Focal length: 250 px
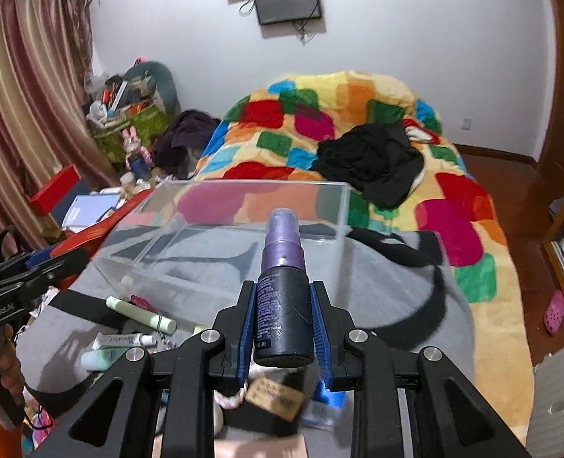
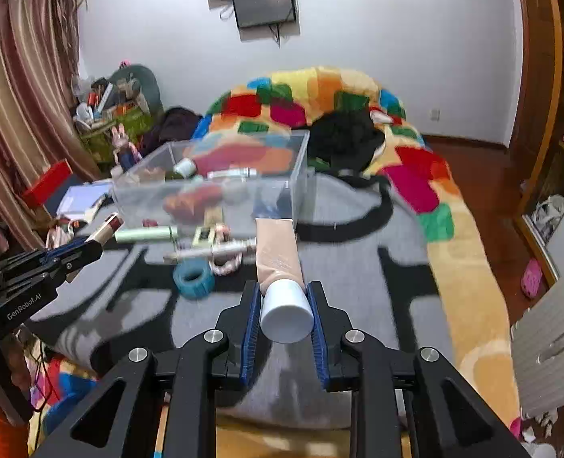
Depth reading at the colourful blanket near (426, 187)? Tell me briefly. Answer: 52.2 centimeters, roughly.
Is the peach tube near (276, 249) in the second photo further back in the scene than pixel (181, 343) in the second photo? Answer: nope
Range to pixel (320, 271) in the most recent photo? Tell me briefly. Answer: Looks like 23.7 centimeters.
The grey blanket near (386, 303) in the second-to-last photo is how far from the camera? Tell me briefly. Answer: Depth: 21.9 centimeters.
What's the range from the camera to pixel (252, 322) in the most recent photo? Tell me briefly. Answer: 8.4 centimeters from the camera.
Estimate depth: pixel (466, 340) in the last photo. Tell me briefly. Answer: 26.9 centimeters.
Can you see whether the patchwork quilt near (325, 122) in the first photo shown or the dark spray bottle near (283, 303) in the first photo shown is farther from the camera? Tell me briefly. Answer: The patchwork quilt is further.
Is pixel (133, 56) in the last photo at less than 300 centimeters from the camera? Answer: yep
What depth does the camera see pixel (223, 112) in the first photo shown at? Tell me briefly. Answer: 170.0 centimeters.
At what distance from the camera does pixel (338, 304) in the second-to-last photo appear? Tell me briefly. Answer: Around 22.9 centimeters.
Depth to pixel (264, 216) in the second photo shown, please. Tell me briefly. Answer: Around 26.5 centimeters.
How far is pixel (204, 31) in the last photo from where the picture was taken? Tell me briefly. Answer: Pixel (204, 31) in the last photo sits about 129.1 centimeters away.
